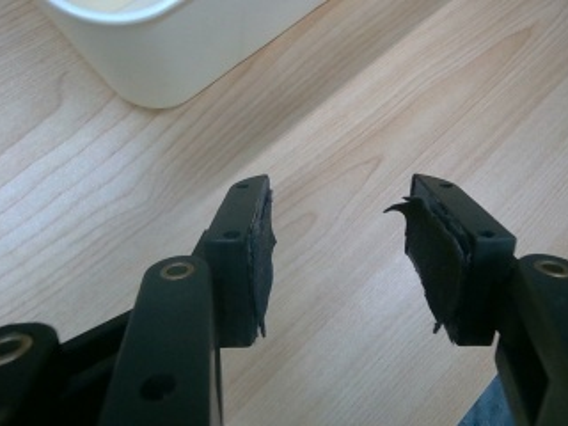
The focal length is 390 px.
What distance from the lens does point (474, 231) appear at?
7.8 centimetres

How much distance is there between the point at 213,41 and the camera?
16.3 cm

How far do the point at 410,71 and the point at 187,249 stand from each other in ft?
0.523

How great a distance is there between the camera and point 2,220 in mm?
179

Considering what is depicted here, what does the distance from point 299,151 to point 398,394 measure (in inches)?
5.17

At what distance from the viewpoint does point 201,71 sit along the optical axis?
7.01 inches

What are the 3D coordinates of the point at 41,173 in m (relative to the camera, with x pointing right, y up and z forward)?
(-0.111, 0.018, 0.185)

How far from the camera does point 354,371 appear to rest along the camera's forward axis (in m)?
0.184

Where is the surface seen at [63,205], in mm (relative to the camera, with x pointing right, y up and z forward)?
(-101, 4, 183)

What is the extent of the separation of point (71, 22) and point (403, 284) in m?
0.175

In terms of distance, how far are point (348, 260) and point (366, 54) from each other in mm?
119

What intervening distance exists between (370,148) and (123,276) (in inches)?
5.44

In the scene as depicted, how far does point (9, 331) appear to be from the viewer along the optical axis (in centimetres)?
6.4

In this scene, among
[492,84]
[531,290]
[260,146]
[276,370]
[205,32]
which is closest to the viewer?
[531,290]

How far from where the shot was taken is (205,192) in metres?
0.192

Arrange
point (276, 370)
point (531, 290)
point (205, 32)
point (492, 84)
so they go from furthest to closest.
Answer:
1. point (492, 84)
2. point (276, 370)
3. point (205, 32)
4. point (531, 290)

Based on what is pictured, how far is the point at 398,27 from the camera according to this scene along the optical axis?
225 millimetres

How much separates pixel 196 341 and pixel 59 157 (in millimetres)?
163

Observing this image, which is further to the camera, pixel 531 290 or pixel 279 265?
pixel 279 265

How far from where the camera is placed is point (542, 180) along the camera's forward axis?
0.713 feet

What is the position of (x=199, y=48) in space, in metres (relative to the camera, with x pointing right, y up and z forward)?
(-0.034, 0.067, 0.159)

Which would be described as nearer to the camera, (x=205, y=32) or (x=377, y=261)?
(x=205, y=32)

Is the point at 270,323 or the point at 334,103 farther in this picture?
the point at 334,103
